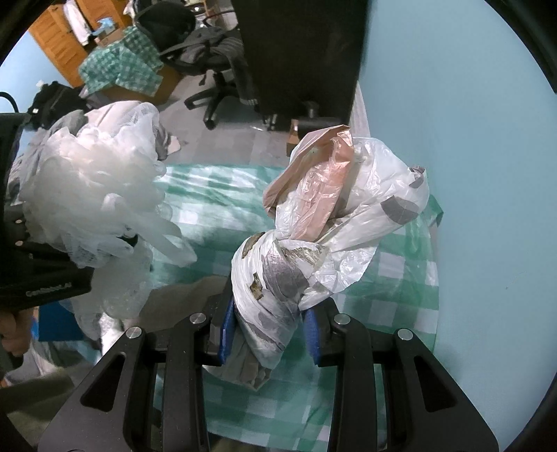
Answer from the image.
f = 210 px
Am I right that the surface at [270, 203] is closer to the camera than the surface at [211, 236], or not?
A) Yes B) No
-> A
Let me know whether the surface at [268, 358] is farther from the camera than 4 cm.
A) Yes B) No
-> A
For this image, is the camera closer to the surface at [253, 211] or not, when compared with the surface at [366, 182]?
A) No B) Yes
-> A
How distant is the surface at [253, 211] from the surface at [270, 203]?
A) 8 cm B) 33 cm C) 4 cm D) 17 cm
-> D
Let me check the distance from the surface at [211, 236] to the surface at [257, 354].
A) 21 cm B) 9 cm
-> A
